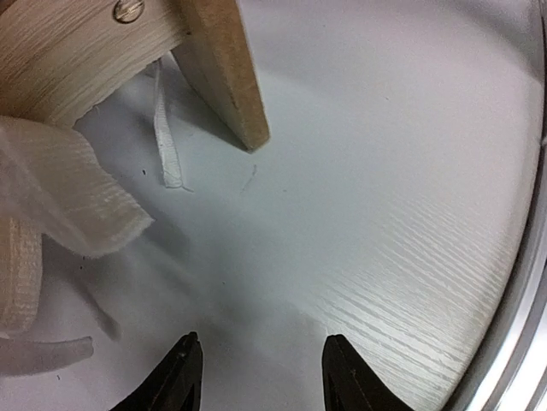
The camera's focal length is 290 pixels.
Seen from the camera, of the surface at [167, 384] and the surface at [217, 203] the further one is the surface at [217, 203].
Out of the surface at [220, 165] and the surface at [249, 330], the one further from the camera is the surface at [220, 165].
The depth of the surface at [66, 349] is 13.3 cm.
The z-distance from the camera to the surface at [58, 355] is 13.2 cm.
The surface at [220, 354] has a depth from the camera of 12.4 cm.
